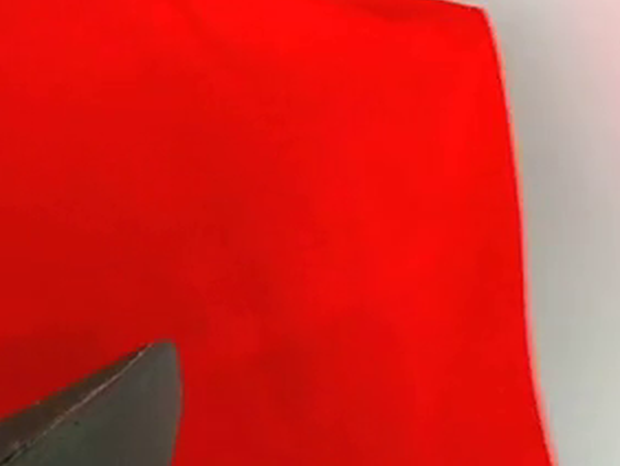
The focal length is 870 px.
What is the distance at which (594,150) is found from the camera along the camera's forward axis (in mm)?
312

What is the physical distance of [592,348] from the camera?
13.26 inches

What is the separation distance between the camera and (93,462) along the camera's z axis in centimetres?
11.5

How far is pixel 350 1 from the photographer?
27.1 centimetres

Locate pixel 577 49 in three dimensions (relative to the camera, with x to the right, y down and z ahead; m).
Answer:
(0.097, -0.067, 0.308)

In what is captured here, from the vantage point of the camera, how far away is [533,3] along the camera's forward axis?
0.318 m

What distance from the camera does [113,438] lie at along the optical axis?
12.1cm

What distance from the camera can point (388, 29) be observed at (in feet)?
0.896

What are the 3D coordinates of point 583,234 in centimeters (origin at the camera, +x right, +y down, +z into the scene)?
(10.6, 0.0, 32.7)

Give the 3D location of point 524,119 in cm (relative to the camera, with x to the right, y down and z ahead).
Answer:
(8.4, -4.5, 33.4)

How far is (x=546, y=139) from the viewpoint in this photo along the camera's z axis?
1.078ft

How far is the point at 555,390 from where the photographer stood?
0.359m
